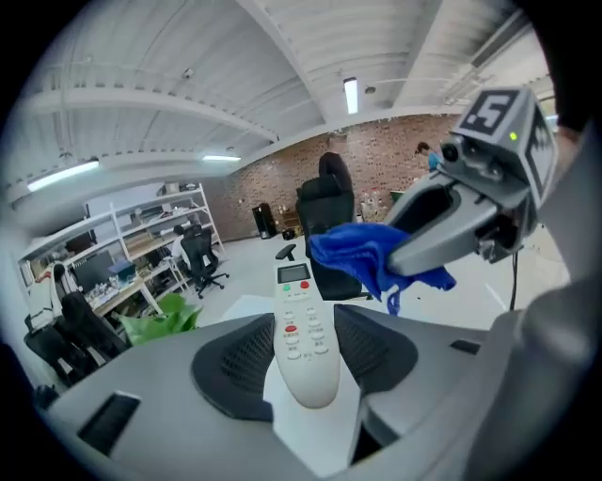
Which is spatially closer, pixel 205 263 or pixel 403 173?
pixel 205 263

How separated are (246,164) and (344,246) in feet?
16.817

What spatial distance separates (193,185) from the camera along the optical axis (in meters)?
2.660

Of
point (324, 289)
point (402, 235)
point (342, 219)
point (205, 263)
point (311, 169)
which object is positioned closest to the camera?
point (402, 235)

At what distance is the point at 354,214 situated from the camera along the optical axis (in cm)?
112.7

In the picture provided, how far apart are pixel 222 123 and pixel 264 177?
212.9 cm

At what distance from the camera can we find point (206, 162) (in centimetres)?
340.1

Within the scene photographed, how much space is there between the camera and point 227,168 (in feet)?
14.026

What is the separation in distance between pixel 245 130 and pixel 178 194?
78.06 inches

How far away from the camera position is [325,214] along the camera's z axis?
117.5 centimetres

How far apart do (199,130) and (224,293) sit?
3113mm

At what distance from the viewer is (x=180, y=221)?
2.566 metres

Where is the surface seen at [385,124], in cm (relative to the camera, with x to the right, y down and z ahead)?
(207.9, -287.7, 272.9)

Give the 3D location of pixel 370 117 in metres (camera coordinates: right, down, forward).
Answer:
(1.688, -3.028, 2.748)

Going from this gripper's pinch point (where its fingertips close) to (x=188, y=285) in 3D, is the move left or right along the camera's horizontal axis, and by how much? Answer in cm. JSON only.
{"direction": "left", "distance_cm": 237.4}

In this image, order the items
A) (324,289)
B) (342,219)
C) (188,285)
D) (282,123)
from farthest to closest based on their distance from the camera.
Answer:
(282,123)
(188,285)
(342,219)
(324,289)

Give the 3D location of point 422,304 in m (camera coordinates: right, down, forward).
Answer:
(0.299, 0.170, 0.273)

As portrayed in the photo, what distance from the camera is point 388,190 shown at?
127.97 inches

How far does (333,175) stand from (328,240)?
3.602 ft

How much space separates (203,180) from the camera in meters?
4.710

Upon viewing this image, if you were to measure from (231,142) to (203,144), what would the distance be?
0.744m

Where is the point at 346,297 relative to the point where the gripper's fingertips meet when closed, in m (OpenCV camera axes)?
(0.258, 0.315, 0.700)

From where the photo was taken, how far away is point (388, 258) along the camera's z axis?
101 millimetres

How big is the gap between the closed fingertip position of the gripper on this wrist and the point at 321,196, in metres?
1.137

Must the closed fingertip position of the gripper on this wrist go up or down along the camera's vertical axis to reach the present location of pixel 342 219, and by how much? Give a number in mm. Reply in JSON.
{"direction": "up", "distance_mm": 201}

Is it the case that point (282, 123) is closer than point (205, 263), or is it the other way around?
point (205, 263)

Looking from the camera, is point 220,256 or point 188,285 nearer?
point 188,285
